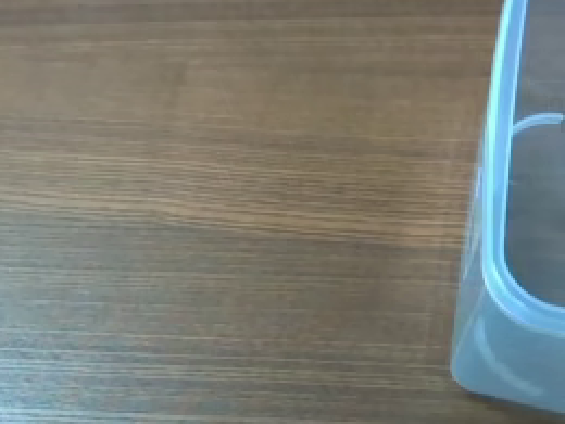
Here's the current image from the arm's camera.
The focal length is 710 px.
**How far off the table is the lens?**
It's 285 millimetres up.

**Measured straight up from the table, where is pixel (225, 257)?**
It's 0 millimetres up.

